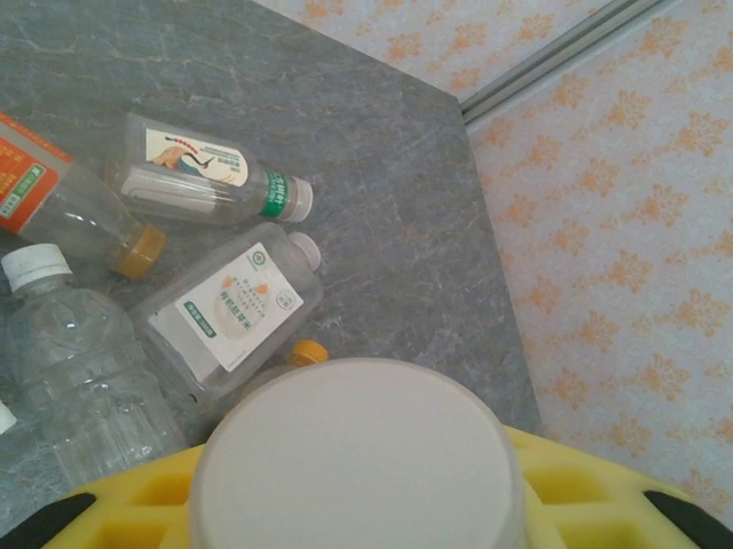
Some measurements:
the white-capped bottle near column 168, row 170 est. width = 67 millimetres
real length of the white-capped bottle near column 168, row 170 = 162 millimetres
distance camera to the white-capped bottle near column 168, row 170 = 312 millimetres
